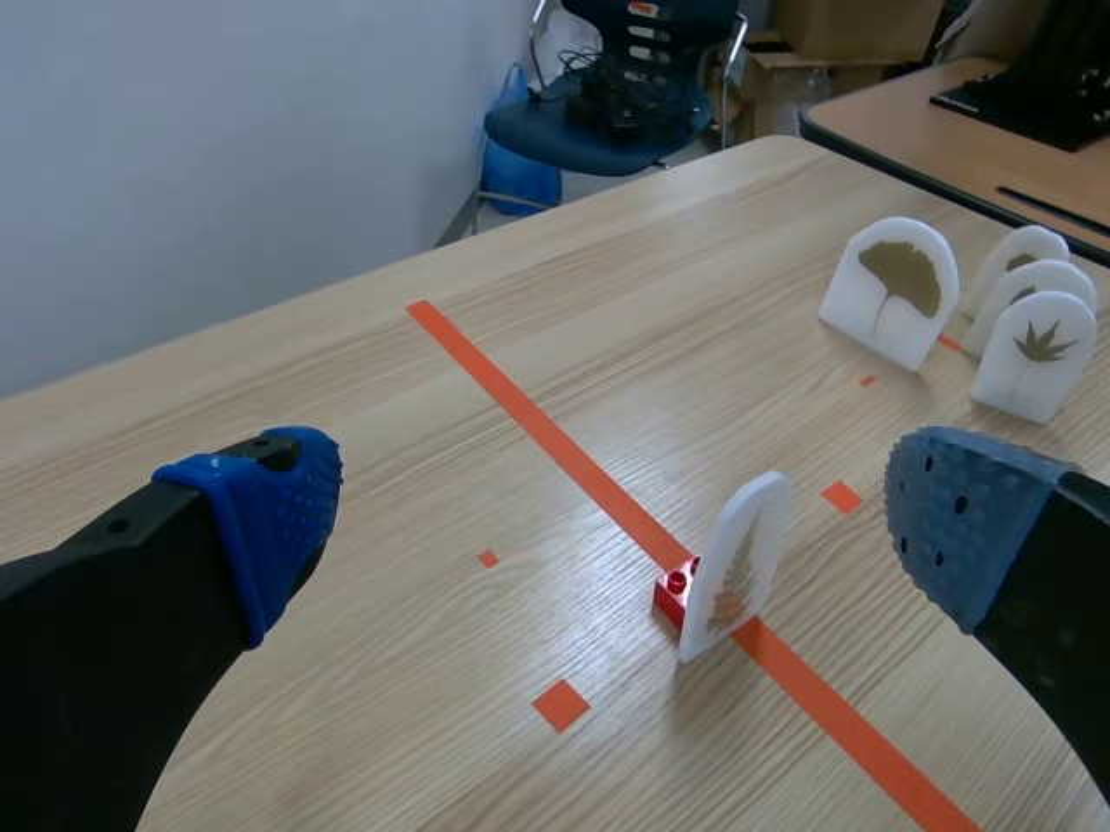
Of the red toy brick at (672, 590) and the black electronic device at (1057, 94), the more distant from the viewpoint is the black electronic device.
